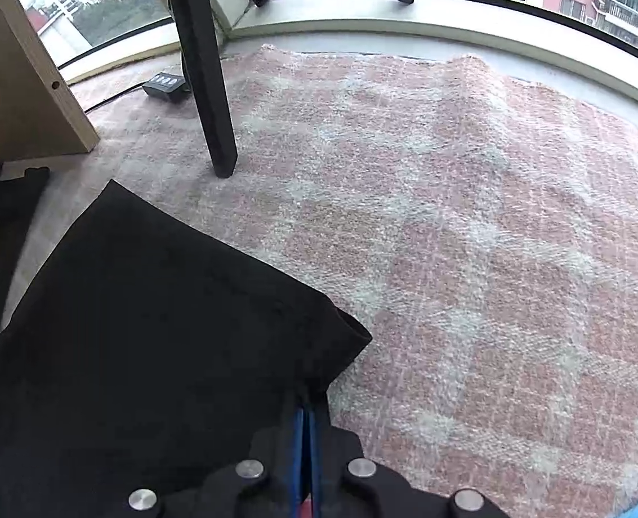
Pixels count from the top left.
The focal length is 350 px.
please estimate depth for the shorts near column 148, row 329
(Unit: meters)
The camera is 0.128 meters from the shorts near column 148, row 329.
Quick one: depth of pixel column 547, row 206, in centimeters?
Depth: 10.2 centimeters.
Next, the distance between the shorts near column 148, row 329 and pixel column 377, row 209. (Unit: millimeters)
My estimate is 101 millimeters.
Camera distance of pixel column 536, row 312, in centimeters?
8.9 centimeters.
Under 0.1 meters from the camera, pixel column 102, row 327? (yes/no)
No.
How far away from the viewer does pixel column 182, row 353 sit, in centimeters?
About 12.1 centimeters from the camera.
